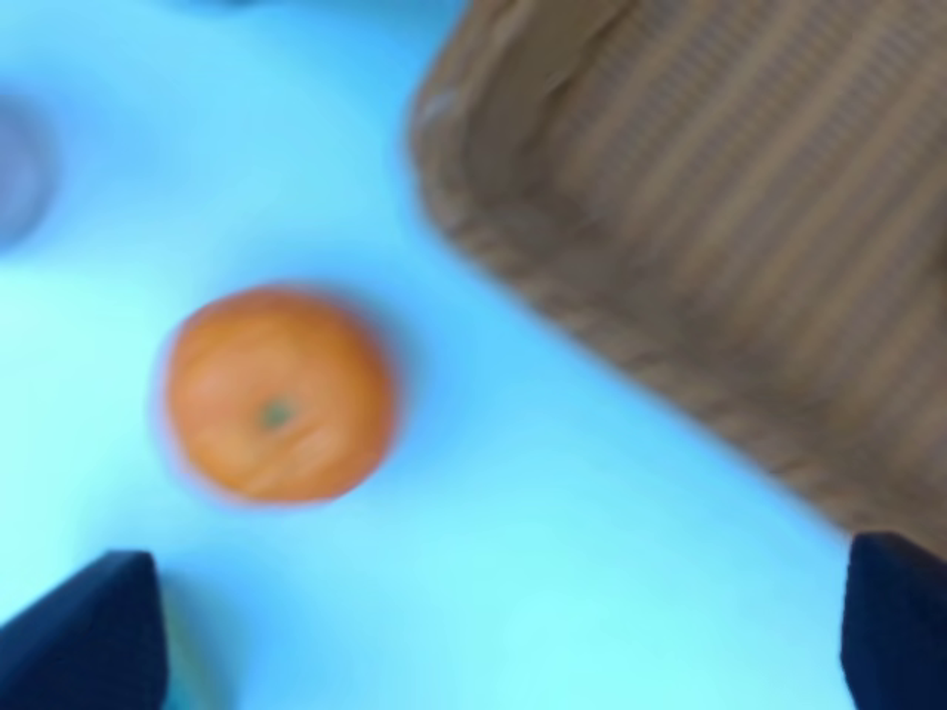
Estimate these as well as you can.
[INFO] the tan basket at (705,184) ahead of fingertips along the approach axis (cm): 19.9
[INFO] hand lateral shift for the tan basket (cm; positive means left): -7.4
